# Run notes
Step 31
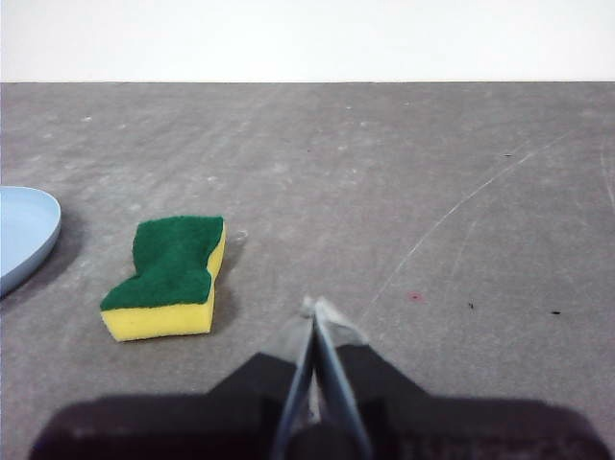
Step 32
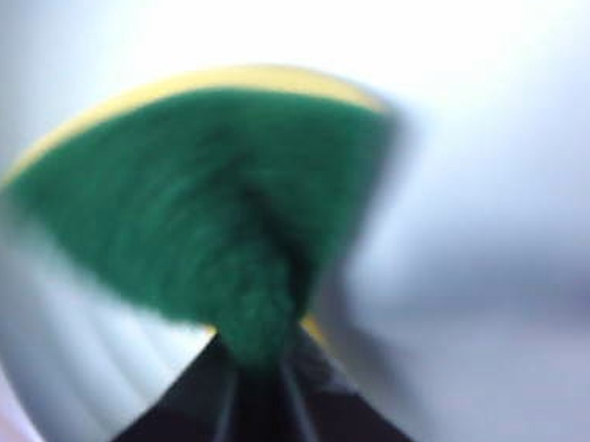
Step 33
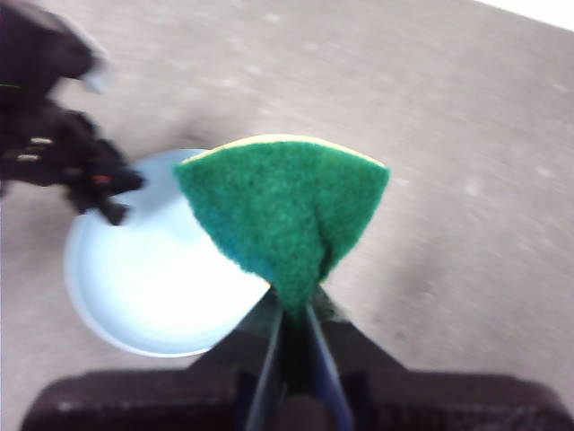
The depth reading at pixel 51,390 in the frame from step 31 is 26 cm.
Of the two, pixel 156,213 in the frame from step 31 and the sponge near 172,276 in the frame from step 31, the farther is pixel 156,213 in the frame from step 31.
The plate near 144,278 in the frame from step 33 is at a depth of 38 cm.
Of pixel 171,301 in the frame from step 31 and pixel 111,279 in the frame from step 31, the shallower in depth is pixel 171,301 in the frame from step 31.
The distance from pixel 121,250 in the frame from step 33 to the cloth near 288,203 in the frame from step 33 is 32 cm.
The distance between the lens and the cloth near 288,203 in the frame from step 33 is 11 cm.
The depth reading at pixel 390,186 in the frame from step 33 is 44 cm.
